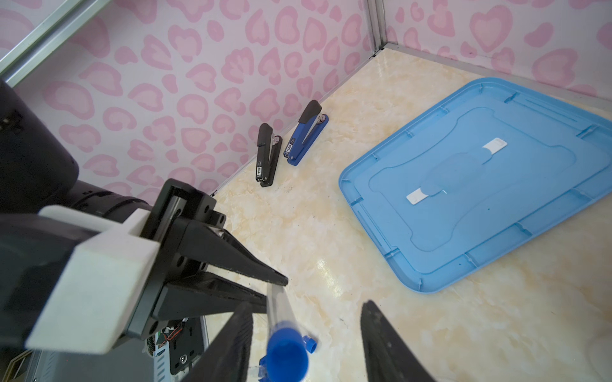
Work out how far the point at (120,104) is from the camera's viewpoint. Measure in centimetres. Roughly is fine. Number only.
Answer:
47
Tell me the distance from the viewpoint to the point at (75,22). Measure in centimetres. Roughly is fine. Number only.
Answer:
35
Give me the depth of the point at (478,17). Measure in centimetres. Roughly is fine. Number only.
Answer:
40
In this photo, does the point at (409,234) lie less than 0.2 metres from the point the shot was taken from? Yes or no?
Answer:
no
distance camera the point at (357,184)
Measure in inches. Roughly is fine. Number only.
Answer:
16
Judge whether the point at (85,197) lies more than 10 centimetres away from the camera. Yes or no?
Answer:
yes
